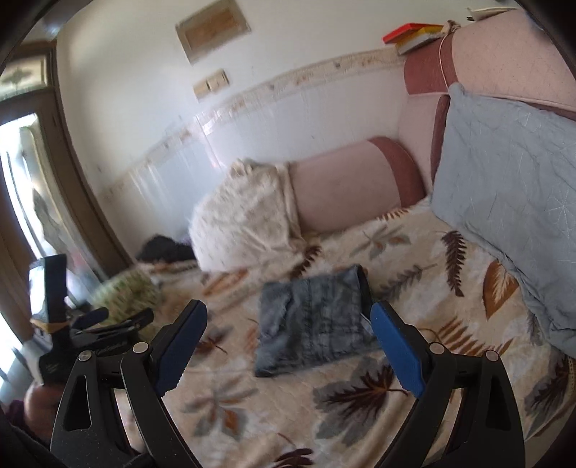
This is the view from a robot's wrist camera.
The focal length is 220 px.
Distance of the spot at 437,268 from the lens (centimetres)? 37.9 centimetres
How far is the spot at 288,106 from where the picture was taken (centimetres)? 79.1 centimetres
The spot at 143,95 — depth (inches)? 30.6 inches
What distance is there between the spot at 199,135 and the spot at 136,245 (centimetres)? 88.0 centimetres
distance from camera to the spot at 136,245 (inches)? 49.3 inches
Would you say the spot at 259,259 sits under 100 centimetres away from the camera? yes
